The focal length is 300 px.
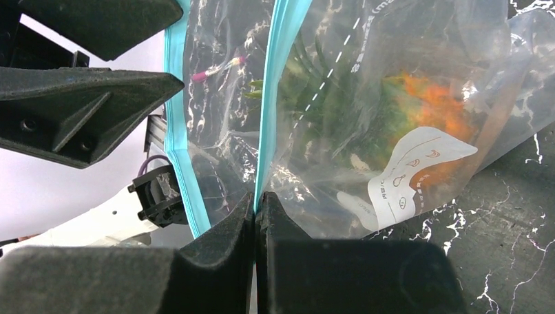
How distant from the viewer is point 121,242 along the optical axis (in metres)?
0.426

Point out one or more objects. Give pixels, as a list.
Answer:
- thin teal-blue zipper [270,77]

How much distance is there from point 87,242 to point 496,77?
50.6 centimetres

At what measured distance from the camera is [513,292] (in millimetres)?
259

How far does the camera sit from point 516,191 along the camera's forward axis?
254 millimetres

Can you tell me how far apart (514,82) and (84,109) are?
1.035ft

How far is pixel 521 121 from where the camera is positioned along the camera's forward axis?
0.817ft

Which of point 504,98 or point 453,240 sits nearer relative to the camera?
point 504,98

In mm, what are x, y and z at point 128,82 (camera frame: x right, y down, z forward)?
(-75, -37, 149)

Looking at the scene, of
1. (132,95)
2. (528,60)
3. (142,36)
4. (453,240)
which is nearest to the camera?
(132,95)

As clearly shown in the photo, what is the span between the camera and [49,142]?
0.158 m

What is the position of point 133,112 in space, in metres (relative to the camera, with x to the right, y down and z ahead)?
(-0.081, -0.025, 0.167)

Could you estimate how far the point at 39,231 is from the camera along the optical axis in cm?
62.8

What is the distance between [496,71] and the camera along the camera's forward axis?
0.256 meters

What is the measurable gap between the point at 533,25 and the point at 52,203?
2.670ft

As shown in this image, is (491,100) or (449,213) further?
(449,213)

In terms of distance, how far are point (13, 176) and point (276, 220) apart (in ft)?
2.231

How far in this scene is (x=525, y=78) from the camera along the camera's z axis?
246mm
